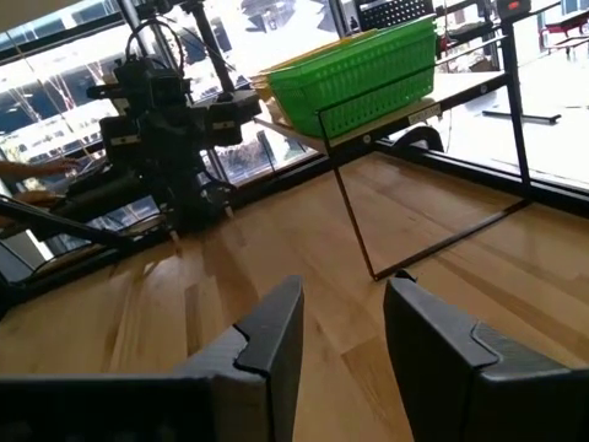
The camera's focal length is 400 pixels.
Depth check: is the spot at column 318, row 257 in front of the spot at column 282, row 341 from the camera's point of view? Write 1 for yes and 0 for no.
0

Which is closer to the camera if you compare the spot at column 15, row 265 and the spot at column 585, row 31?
Closer: the spot at column 15, row 265

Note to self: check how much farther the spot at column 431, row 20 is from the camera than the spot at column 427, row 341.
The spot at column 431, row 20 is 28.9 cm farther back.

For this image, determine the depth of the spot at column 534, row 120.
The spot at column 534, row 120 sits about 301.0 cm away.

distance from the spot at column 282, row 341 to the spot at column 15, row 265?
Best guess: 86.8 cm.

